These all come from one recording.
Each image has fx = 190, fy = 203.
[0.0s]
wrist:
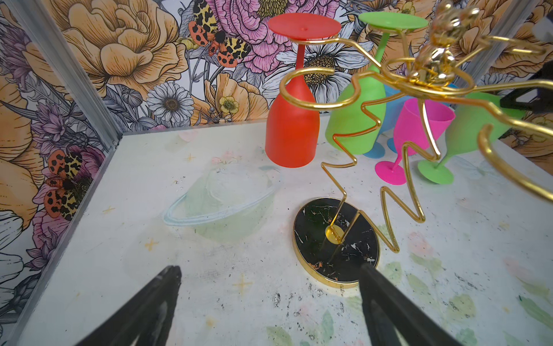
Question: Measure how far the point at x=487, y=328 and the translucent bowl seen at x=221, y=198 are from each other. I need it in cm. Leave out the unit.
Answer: 47.8

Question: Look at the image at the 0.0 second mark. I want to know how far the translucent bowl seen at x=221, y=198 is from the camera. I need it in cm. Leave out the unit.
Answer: 43.1

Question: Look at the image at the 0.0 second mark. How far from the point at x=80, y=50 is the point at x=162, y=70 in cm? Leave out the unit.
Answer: 17.2

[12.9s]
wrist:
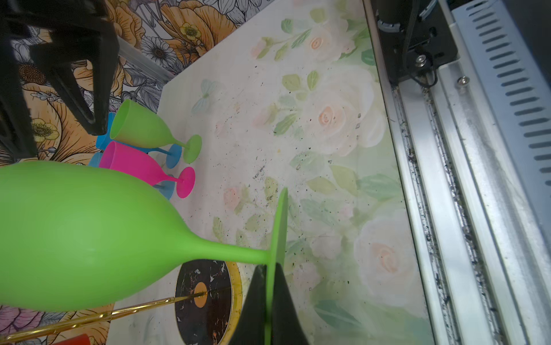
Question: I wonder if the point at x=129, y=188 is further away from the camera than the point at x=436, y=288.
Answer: no

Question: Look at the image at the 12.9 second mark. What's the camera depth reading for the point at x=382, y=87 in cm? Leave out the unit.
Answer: 27.4

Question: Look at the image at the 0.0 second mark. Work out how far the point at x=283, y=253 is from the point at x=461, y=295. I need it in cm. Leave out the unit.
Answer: 29.1

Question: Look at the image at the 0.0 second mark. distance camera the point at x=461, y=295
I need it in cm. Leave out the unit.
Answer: 31.4

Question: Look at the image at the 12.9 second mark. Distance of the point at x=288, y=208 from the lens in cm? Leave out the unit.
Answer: 30.6

